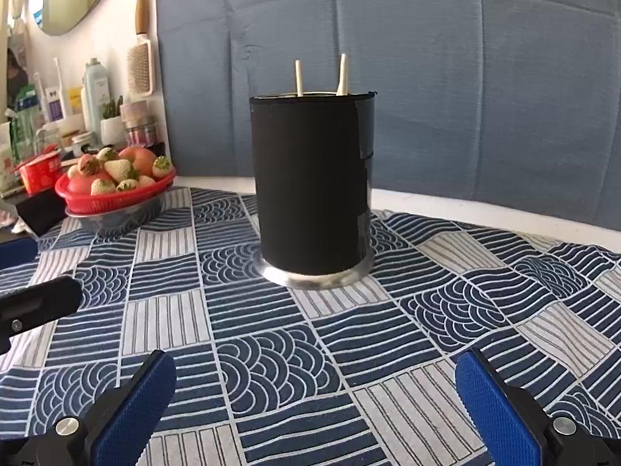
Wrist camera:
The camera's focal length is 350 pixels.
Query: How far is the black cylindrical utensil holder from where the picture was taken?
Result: 247 millimeters
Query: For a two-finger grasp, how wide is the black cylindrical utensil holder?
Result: 94 millimeters
